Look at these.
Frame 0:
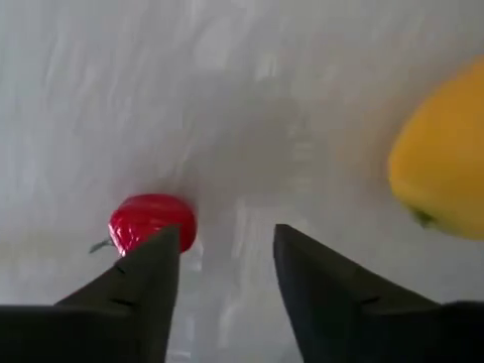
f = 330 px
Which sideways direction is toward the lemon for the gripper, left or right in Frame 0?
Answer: Right.
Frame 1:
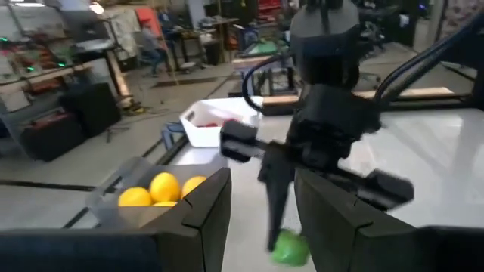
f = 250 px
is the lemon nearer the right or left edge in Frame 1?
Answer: Left.
